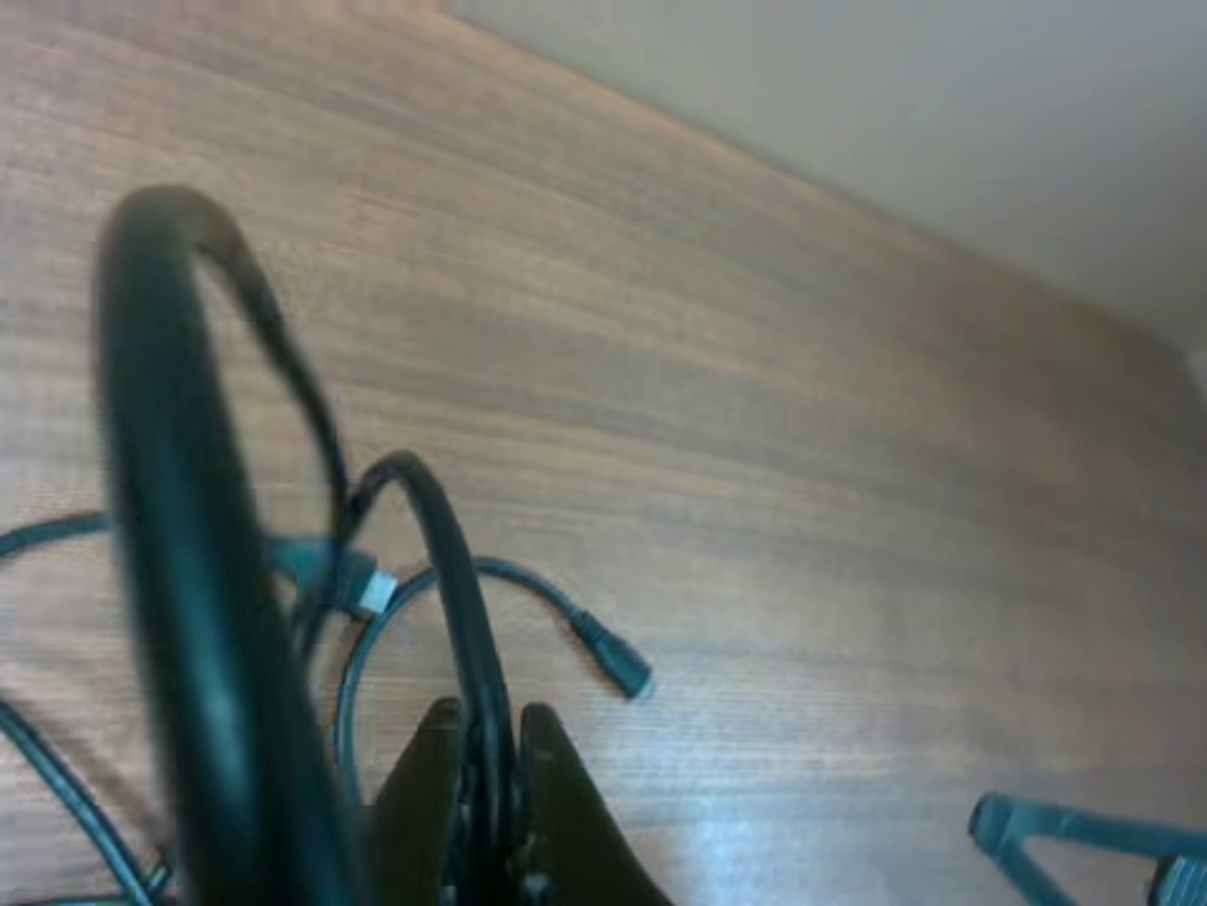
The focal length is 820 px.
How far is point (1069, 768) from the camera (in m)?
0.469
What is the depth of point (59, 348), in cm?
27.0
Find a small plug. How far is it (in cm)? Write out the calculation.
Location: (624, 665)
Edges: (574, 615), (645, 686)
Size in the image = √((645 − 574)² + (686 − 615)²) = 100 px
Actual size ≈ 4.1 cm
Distance = focal length × actual size ÷ size in the image = 820 × 4.1 ÷ 100 = 33.6 cm
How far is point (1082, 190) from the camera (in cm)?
58.9
